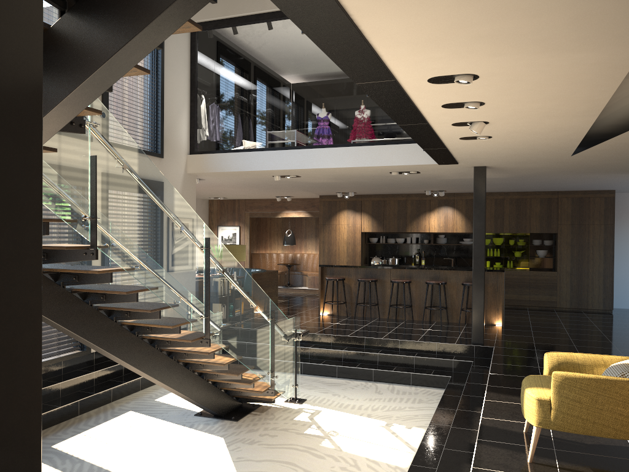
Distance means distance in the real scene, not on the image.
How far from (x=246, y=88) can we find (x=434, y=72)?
1237 inches

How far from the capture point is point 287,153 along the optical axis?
8.86 m

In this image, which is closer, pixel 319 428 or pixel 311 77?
pixel 319 428

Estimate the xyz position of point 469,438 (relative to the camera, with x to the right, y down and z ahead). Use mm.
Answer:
(1381, 1735, 4849)

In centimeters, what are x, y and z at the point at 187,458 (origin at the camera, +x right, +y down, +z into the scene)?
(-122, 207, 525)

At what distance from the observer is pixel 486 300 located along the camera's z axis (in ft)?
33.3

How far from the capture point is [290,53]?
105ft

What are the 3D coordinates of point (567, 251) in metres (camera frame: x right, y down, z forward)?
(5.70, 0.17, 12.28)

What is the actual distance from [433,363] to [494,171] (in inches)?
128

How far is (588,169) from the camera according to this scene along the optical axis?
28.1 ft

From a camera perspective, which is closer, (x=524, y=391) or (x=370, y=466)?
(x=524, y=391)

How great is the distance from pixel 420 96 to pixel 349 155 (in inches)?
169

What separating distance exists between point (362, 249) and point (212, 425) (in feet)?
27.7

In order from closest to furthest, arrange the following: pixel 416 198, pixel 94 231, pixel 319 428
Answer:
pixel 94 231, pixel 319 428, pixel 416 198

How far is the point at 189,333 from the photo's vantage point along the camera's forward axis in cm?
522

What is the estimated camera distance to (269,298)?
641cm

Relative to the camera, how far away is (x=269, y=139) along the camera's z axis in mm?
31115

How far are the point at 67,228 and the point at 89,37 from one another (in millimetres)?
3370

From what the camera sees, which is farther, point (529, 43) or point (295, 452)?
point (295, 452)

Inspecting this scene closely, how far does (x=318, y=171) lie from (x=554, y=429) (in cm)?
602

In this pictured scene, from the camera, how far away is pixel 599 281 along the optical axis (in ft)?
39.6

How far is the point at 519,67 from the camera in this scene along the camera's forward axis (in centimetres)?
347

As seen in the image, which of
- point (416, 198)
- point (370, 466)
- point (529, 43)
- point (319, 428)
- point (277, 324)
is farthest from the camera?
point (416, 198)
